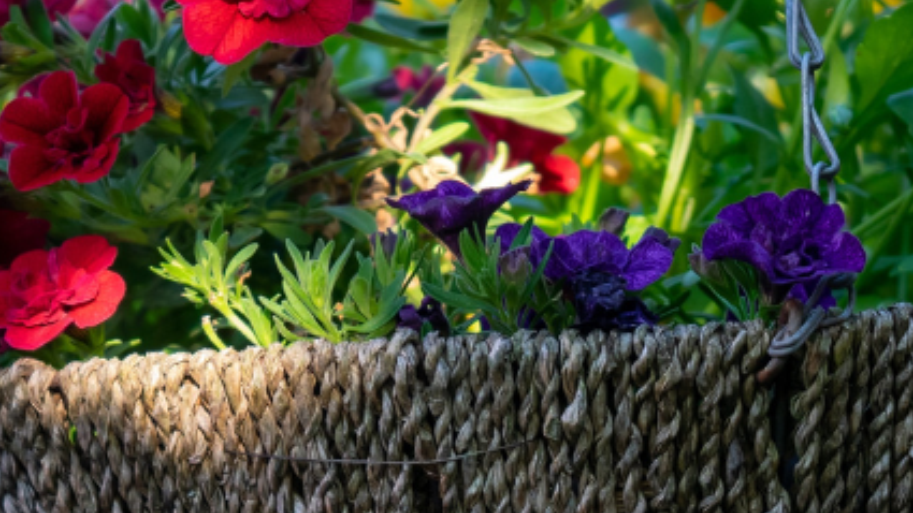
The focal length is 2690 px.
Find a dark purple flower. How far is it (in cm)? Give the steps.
Position in the image: (789, 245)
Endpoints: (716, 224), (864, 267)
Size in pixels = √((864 - 716)² + (267 - 224)²) = 154 px
True size ≈ 3.5 cm
Distance from the camera = focal length × true size / size in pixels = 2690 × 3.5 / 154 = 61.1 cm
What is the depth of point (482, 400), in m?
0.591
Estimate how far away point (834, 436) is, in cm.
59.1
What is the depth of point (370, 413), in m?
0.596
